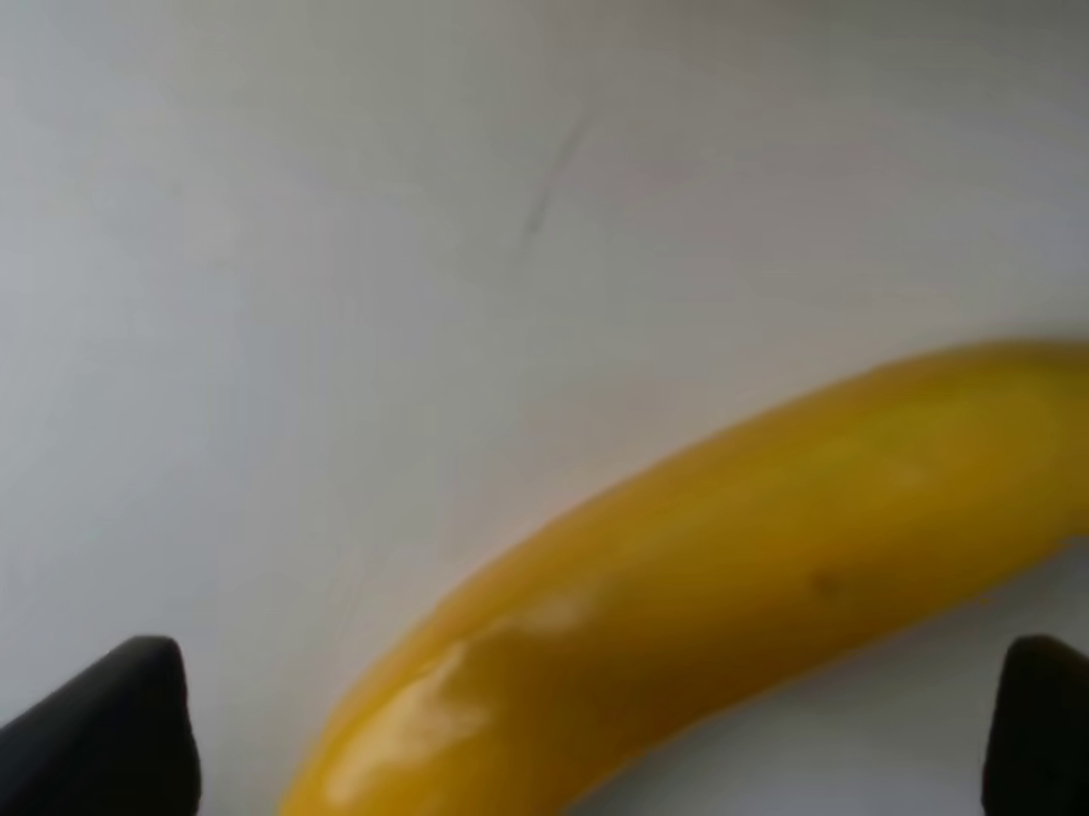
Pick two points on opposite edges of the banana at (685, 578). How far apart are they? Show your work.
Actual span ≈ 3.3 cm
Edge pixels: (633, 479), (747, 696)
Span in pixels = √((747 − 633)² + (696 − 479)²) = 245 px
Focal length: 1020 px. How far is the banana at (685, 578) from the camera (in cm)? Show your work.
Depth = focal length × actual span ÷ span in pixels = 1020 × 3.3 ÷ 245 = 13.7 cm
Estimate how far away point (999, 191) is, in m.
0.149
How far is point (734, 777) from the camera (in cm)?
17.1
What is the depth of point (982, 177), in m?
0.149
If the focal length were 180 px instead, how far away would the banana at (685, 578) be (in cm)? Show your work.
Depth = focal length × actual span ÷ span in pixels = 180 × 3.3 ÷ 245 = 2.4 cm
